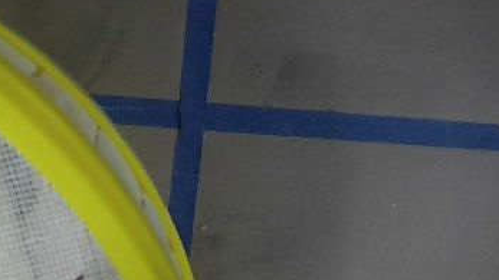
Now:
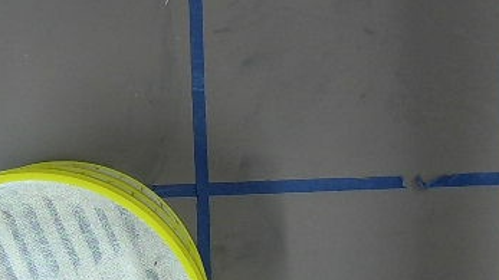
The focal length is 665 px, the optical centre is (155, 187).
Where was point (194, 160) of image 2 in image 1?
[184, 48]
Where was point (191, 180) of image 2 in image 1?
[172, 92]
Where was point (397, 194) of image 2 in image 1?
out of view
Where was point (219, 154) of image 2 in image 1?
[238, 42]
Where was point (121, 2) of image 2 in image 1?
out of view
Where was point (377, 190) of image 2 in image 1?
out of view
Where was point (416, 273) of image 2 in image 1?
out of view
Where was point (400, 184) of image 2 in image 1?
out of view
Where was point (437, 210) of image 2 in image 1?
out of view
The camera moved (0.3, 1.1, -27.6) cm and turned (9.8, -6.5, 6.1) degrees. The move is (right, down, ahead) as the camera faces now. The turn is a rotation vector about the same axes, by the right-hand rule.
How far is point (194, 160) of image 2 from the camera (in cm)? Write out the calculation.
Match in image 1: (184, 48)
Lens distortion: small
Without the rotation = (184, 48) rotated by (-9.8, 6.5, -6.1) degrees = (250, 157)
Parallax in x = 250 - 194 = 56 px
Pixels from centre = 250 - 155 = 95 px
Depth = (focal length × move right - pixels from centre × move ahead) / parallax = (665 × 0.3 - 95 × (-27.6)) / 56 = (199.5 - (-2622)) / 56 = 2821.5 / 56 = 50.4 cm
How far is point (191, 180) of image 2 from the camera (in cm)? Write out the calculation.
Match in image 1: (172, 92)
Lens distortion: small
Without the rotation = (172, 92) rotated by (-9.8, 6.5, -6.1) degrees = (243, 201)
Parallax in x = 243 - 191 = 52 px
Pixels from centre = 243 - 155 = 88 px
Depth = (focal length × move right - pixels from centre × move ahead) / parallax = (665 × 0.3 - 88 × (-27.6)) / 52 = (199.5 - (-2428.8)) / 52 = 2628.3 / 52 = 50.5 cm
